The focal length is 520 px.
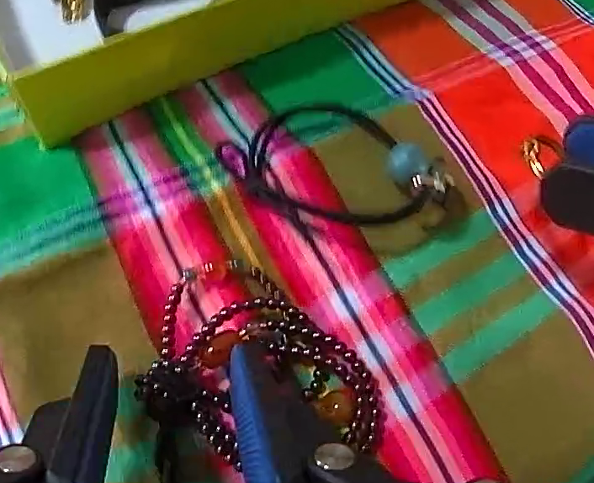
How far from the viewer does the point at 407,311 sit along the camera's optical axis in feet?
0.46

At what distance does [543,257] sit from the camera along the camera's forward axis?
0.15 m

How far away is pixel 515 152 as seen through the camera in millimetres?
169

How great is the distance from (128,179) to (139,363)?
58mm

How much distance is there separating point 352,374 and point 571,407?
0.07m

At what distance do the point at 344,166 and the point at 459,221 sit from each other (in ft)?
0.13

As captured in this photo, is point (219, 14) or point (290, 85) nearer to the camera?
point (219, 14)

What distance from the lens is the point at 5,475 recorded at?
0.06m

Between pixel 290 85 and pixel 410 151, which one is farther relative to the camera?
pixel 290 85

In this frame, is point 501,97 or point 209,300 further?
point 501,97

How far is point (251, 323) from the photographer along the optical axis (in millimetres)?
133

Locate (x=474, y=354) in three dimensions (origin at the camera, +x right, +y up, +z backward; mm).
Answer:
(50, -31, -135)

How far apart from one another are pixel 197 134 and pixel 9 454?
0.392 feet

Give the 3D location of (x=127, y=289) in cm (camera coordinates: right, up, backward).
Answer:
(-4.6, -1.3, -13.5)

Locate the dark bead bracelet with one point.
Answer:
(363, 377)

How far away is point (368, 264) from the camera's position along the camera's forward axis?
14.7 cm

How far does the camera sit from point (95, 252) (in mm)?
139

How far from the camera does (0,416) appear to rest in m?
0.11
